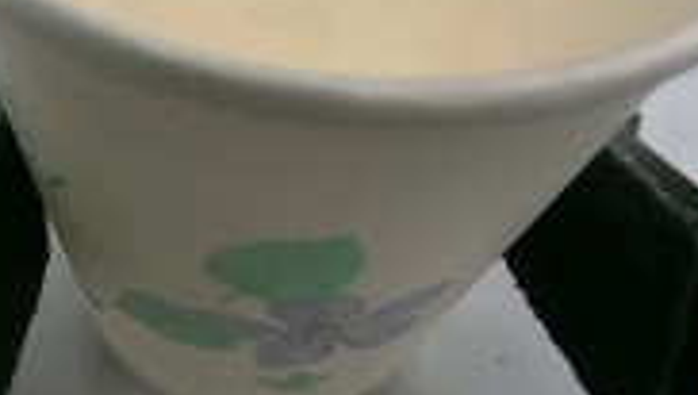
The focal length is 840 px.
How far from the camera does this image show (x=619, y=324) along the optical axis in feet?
0.278

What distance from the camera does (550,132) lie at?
47mm

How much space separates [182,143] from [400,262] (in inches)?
0.78

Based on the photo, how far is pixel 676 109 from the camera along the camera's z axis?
0.154 metres

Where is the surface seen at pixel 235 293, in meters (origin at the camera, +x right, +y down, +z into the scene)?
(-0.009, 0.007, 0.063)

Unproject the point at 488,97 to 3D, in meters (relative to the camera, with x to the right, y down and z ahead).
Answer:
(0.006, -0.005, 0.041)

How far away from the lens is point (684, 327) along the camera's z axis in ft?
0.252

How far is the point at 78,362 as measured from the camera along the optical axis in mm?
112

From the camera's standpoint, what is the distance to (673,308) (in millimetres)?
77

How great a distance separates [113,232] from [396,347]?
34 mm

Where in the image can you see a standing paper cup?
(339,21)

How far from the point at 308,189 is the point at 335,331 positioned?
0.026 meters

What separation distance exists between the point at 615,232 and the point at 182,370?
4.5 cm

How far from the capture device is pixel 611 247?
86mm

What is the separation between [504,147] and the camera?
0.047m
